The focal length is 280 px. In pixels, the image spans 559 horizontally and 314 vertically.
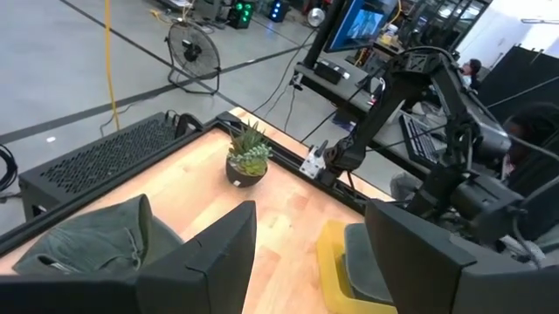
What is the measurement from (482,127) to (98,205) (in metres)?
0.649

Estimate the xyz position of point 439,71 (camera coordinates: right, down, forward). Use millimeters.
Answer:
(293, -165, 521)

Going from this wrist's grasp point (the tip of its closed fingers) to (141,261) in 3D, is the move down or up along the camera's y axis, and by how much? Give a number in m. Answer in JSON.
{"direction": "down", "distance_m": 0.145}

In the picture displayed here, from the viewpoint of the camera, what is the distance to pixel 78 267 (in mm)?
412

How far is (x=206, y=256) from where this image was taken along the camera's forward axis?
6.4 cm

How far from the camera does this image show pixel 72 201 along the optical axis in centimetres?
48.3

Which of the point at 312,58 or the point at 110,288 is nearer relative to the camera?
the point at 110,288

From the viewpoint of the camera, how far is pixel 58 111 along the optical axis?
187.8 centimetres

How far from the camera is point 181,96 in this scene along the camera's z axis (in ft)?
8.888

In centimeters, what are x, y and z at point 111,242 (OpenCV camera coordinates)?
(-27.7, 13.5, 45.6)

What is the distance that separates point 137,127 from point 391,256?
1221mm

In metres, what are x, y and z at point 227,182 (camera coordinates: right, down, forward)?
(-0.134, 0.057, 0.700)

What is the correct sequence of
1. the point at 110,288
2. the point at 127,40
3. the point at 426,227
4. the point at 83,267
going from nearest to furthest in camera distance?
the point at 110,288, the point at 426,227, the point at 83,267, the point at 127,40

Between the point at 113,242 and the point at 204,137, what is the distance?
0.403 metres

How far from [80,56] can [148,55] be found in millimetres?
715

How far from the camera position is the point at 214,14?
16.327ft

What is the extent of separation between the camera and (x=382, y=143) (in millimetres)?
1153

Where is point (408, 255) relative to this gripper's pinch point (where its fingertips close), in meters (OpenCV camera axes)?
(0.024, 0.007, -0.033)

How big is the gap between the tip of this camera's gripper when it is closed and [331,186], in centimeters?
74.4

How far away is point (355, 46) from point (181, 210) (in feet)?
3.861

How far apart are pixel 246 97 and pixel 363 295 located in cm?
295.6

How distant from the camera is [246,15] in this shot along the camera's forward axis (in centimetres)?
538.1

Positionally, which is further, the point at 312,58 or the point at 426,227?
the point at 312,58

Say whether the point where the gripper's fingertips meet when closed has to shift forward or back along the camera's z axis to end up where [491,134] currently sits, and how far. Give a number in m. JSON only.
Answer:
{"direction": "forward", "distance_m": 0.297}

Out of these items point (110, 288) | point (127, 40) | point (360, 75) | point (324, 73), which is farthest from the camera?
point (127, 40)

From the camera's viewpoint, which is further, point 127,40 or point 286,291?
point 127,40

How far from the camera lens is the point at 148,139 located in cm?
110.7
